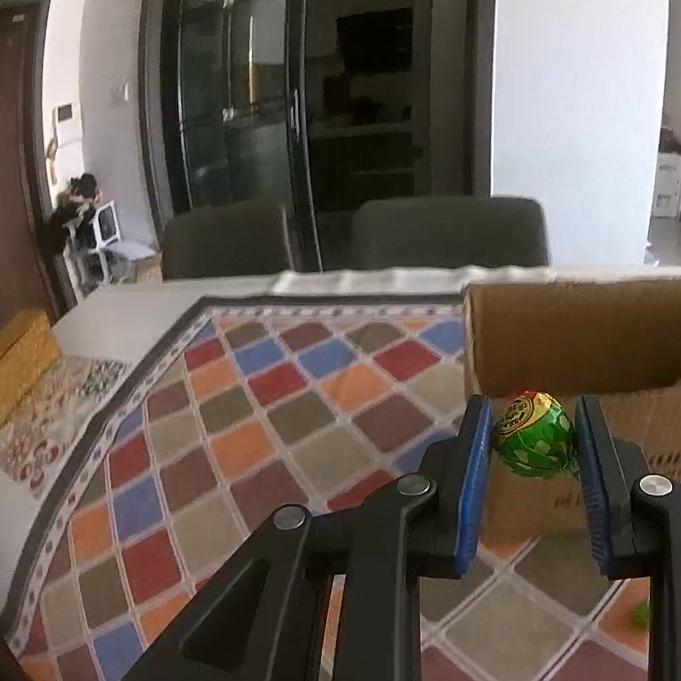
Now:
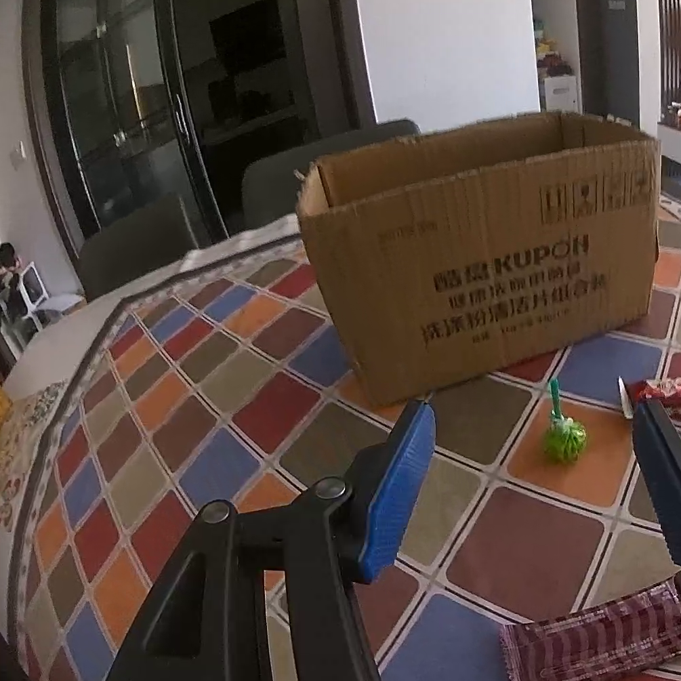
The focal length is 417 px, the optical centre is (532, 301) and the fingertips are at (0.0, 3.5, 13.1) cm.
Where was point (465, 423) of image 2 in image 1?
[565, 573]
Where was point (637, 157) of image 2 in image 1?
out of view
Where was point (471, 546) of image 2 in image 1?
out of view
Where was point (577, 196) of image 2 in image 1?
out of view
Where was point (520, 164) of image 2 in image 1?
out of view
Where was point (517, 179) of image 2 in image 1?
out of view
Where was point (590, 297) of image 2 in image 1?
out of view
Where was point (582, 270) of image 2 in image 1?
out of view
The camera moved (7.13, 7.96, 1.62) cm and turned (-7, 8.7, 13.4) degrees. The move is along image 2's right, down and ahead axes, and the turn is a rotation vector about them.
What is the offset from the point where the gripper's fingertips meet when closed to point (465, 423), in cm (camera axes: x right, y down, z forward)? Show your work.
Match in image 1: (565, 573)
Lens distortion: too large to triangulate
Depth by eye ≈ 26.7 cm
Right of the camera ≈ -4.5 cm
Down from the camera ≈ 8.1 cm
Offset = (right, down, depth) - fingertips = (-4.5, 8.1, 26.7) - (0.0, 3.5, 13.1) = (-4.5, 4.6, 13.6) cm
Between the fingers? no
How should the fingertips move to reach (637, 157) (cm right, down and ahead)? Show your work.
Match in image 1: out of view, so can't triangulate
Depth by eye ≈ 24.7 cm
Right of the camera ≈ 6.7 cm
Down from the camera ≈ -9.1 cm
Offset = (right, down, depth) - fingertips = (6.7, -9.1, 24.7) - (0.0, 3.5, 13.1) = (6.7, -12.6, 11.6) cm
Between the fingers? no
